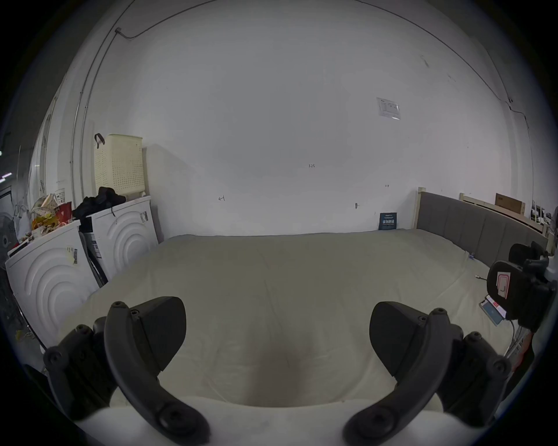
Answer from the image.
Operator: From where this photo was taken, how far away is the surface at 207,346?
[A] 32.0 centimeters [B] 68.5 centimeters [C] 146.6 centimeters
Robot: [A] 32.0 centimeters
Operator: From this vantage point, how far off is the pale green sheet at 272,287?
[A] 107.2 centimeters [B] 57.7 centimeters
Robot: [B] 57.7 centimeters
Operator: what is distance of the surface at 223,122 to the camera
[A] 50.7 centimeters [B] 186.7 centimeters [C] 358.2 centimeters [D] 97.3 centimeters
Robot: [D] 97.3 centimeters
Operator: I want to know how far the surface at 376,214 is from the camera.
[A] 61.1 centimeters [B] 113.4 centimeters
Robot: [B] 113.4 centimeters
Operator: Say which is nearer to the lens: the surface at 289,288 or the surface at 143,264.
[A] the surface at 143,264 [B] the surface at 289,288
Robot: [B] the surface at 289,288
Operator: I need to know: is the surface at 162,164 over 200 centimeters from the camera?
[A] No [B] Yes
Robot: [A] No
Operator: The surface at 168,222 — depth?
[A] 187.8 centimeters [B] 296.4 centimeters [C] 75.4 centimeters [D] 119.0 centimeters
Robot: [D] 119.0 centimeters
